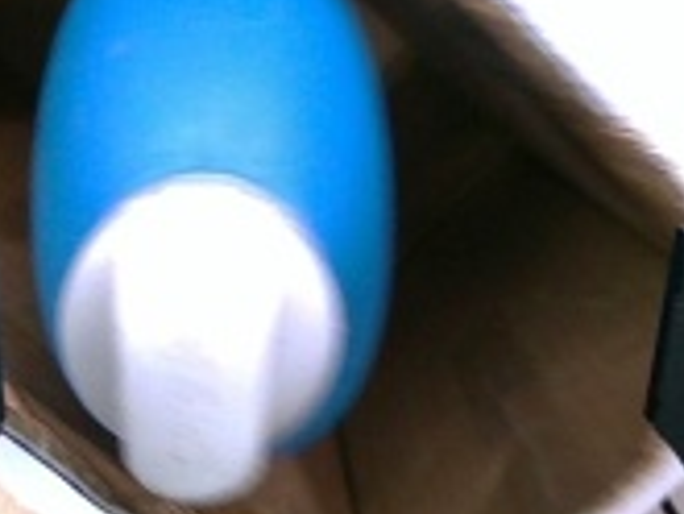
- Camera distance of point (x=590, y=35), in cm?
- Approximately 29.1 cm.
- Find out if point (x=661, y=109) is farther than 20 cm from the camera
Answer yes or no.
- yes
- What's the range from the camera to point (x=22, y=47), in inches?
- Roughly 10.9 in from the viewpoint.
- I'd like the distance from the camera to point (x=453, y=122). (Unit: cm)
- Its depth is about 29.5 cm.
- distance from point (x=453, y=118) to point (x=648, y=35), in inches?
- It comes to 2.6 in.
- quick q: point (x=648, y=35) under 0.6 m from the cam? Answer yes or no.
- yes
